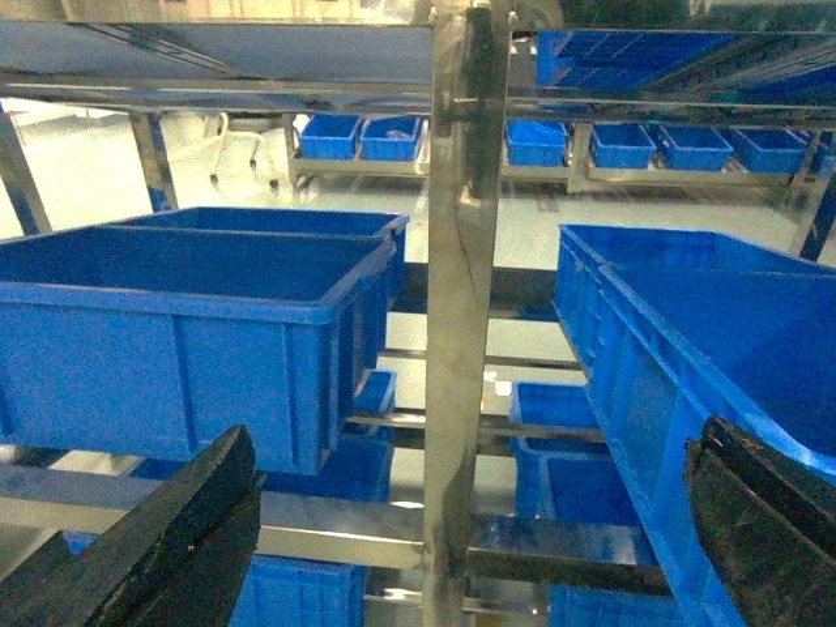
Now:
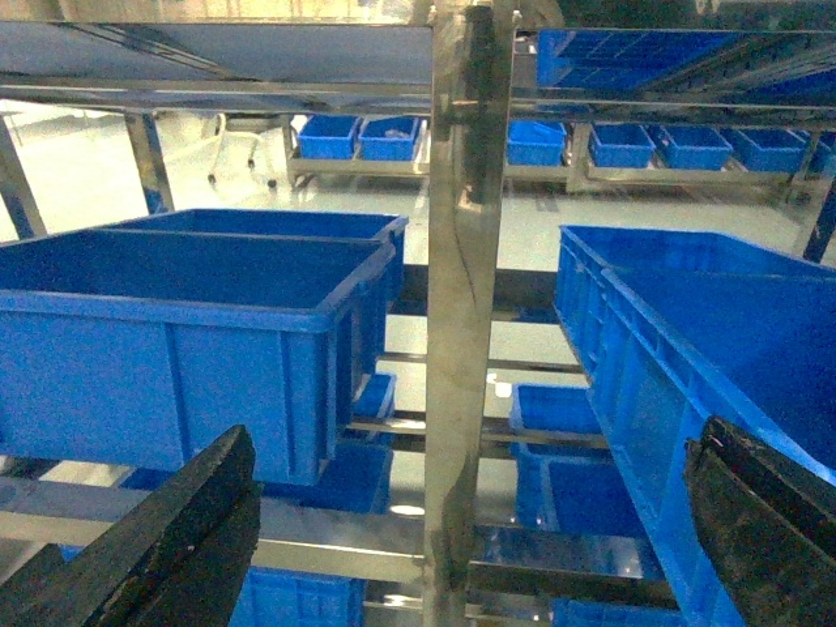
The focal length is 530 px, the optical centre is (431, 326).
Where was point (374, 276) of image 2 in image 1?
[375, 272]
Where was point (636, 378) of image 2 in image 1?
[632, 371]
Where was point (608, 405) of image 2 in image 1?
[604, 399]
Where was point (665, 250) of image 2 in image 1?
[663, 248]
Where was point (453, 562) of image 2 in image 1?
[452, 548]
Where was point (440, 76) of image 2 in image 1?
[441, 75]
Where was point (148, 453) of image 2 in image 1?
[156, 444]
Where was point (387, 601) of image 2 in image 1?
[387, 594]
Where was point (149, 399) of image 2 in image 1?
[156, 389]
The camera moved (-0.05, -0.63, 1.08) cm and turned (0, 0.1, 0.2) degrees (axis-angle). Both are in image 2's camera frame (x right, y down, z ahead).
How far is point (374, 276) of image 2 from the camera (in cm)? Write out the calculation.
Same point in image 1: (375, 272)
Lens distortion: small
Corrected for the turn = (375, 272) rotated by (0, -0.1, -0.2) degrees = (374, 272)
Disparity in y = 272 - 276 = -4 px, too small to triangulate
Depth by eye ≈ 58.1 cm
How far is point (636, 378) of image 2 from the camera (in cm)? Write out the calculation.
Same point in image 1: (632, 371)
Lens distortion: small
Corrected for the turn = (632, 371) rotated by (0, -0.1, -0.2) degrees = (631, 370)
Disparity in y = 370 - 378 = -8 px, too small to triangulate
Depth by eye ≈ 50.2 cm
